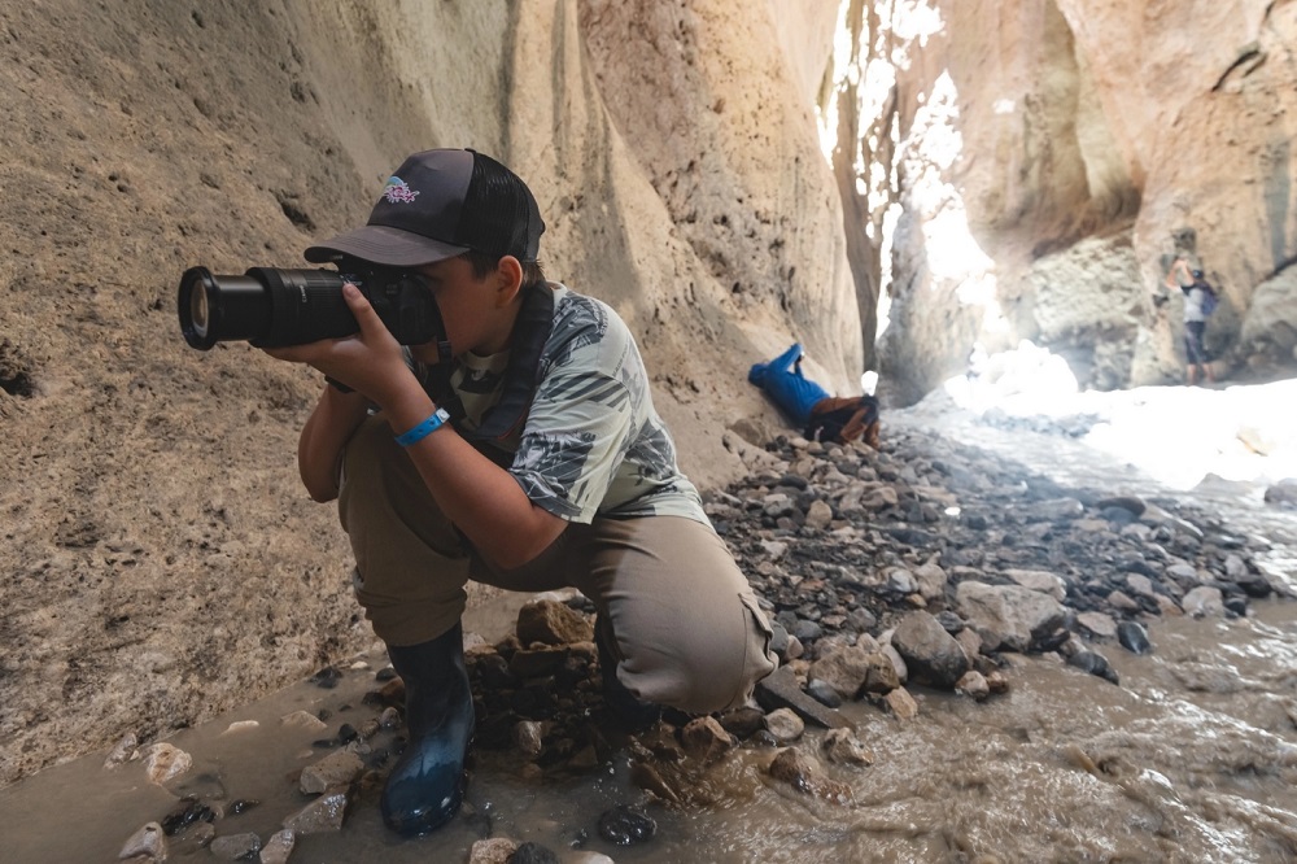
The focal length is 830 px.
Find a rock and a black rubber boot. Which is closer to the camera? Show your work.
Rock: at (1008, 614), depth: about 154.2 cm
Black rubber boot: at (429, 736), depth: about 101.6 cm
Comparison: 101.6 < 154.2
Closer: black rubber boot
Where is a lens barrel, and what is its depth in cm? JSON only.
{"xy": [301, 306], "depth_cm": 74.9}
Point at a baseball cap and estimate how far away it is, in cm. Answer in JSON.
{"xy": [444, 214], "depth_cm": 87.5}
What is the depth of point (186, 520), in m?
1.183
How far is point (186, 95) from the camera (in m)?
1.500
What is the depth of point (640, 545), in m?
1.043
